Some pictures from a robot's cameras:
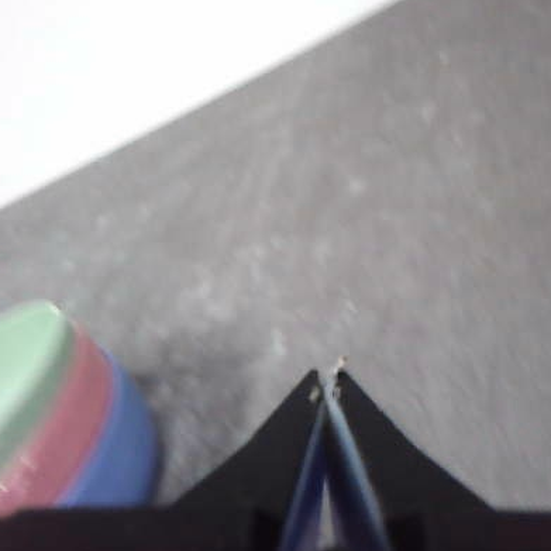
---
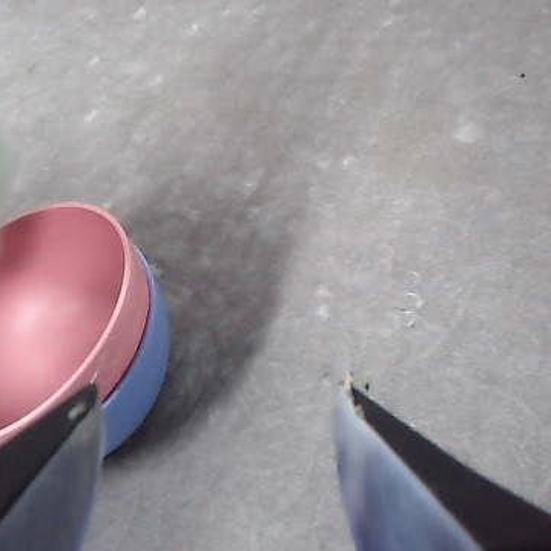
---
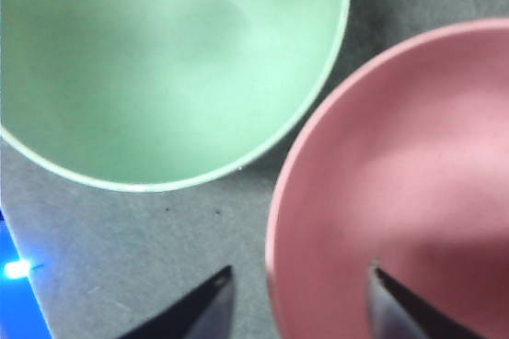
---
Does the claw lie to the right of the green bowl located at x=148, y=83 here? Yes
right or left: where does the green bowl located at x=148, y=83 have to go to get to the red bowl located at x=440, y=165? right
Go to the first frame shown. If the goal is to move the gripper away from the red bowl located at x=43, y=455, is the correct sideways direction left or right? right
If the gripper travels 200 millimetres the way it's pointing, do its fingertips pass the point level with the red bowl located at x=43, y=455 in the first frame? Yes
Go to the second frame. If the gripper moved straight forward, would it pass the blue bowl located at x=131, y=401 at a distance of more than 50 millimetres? Yes
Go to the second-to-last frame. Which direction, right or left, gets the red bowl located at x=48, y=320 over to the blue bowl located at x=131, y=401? right
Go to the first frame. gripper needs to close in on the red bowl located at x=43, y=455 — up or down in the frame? down
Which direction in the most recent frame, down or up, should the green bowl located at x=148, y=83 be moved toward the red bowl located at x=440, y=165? down
